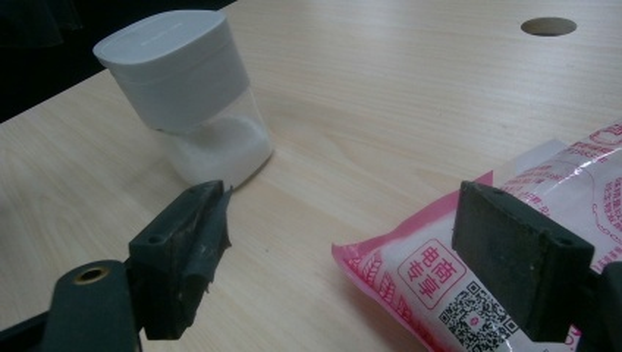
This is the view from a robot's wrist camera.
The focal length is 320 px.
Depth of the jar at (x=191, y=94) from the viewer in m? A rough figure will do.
0.19 m

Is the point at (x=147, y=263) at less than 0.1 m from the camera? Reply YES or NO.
YES

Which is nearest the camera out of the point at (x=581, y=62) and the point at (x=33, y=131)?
the point at (x=581, y=62)

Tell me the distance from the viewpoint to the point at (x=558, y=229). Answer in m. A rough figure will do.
0.07 m

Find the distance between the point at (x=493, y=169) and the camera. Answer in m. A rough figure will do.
0.22 m

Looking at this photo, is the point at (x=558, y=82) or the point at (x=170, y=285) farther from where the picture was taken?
the point at (x=558, y=82)

